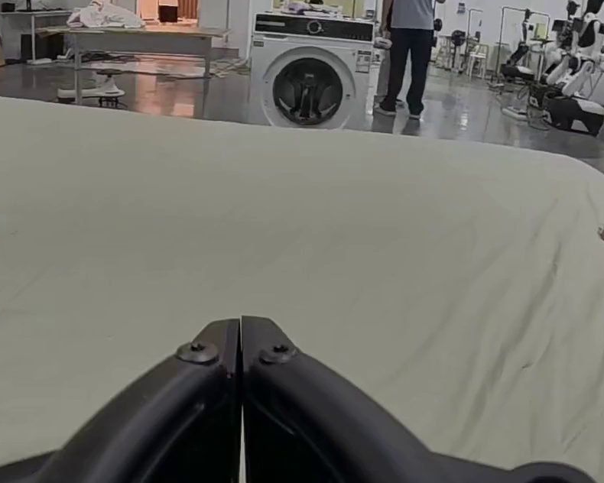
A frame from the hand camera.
| pixel (417, 179) depth (from camera) | 797 millimeters. |
| pixel (170, 241) camera distance | 520 millimeters. |
| pixel (63, 172) compared to pixel (266, 118), nearer | Pixel (63, 172). |
| pixel (305, 101) depth from viewpoint | 2138 millimeters. |
| depth diff pixel (550, 60) - pixel (520, 348) | 4685 millimeters. |
